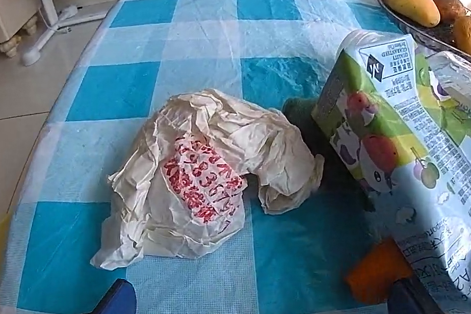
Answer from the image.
Q1. Can you estimate how wide the white plastic bag at [178, 188] actually is? Use centimeters. Roughly is fine. Say it as you would aloud.
A1. nine centimetres

